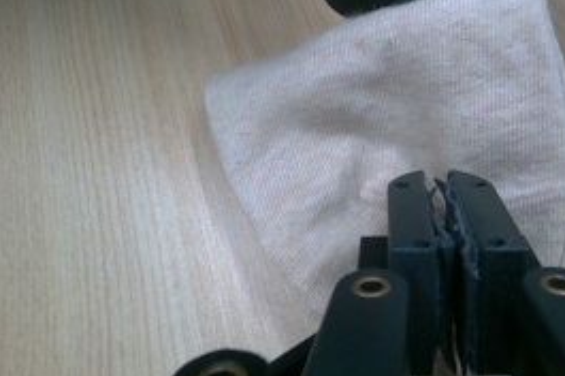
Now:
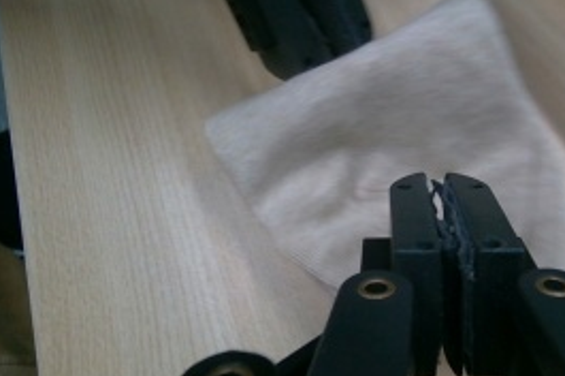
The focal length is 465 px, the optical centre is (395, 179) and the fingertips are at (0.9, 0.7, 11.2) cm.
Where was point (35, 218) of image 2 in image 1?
out of view
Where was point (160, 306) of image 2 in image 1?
[116, 316]
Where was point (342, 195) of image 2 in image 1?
[343, 191]
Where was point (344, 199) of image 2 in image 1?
[345, 198]
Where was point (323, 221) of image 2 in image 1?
[318, 219]
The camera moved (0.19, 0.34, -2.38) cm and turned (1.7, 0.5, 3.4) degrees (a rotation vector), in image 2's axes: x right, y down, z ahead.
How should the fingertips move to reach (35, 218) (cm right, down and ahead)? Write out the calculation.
Same point in image 1: out of view, so can't triangulate
Depth ≈ 15.3 cm
Right of the camera ≈ -12.0 cm
Down from the camera ≈ 1.3 cm
From the fingertips = (right, down, depth) − fingertips = (-12.0, 1.3, 15.3) − (0.9, 0.7, 11.2) = (-12.9, 0.6, 4.1) cm
Between the fingers? no
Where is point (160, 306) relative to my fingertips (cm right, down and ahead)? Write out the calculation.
Same point in image 1: (116, 316)
Lens distortion: small
Corrected for the turn = (116, 316) rotated by (-1.7, -0.5, -3.4) degrees = (117, 349)
Shift in x = 117 − 160 = -43 px
Pixels from centre = 117 − 395 = -278 px
Depth = (focal length × move right − pixels from centre × move ahead) ÷ shift = (465 × 0.19 − (-278) × (-2.38)) ÷ (-43) = (88.35 − 661.64) ÷ (-43) = -573.29 ÷ (-43) = 13.3 cm
Right of the camera = (x − centre x) × depth ÷ focal length = (160 − 395) × 13.3 ÷ 465 = -6.7 cm
Down from the camera = (y − centre y) × depth ÷ focal length = (306 − 179) × 13.3 ÷ 465 = 3.6 cm
From the fingertips = (right, down, depth) − fingertips = (-6.7, 3.6, 13.3) − (0.9, 0.7, 11.2) = (-7.6, 2.9, 2.1) cm
Between the fingers? no
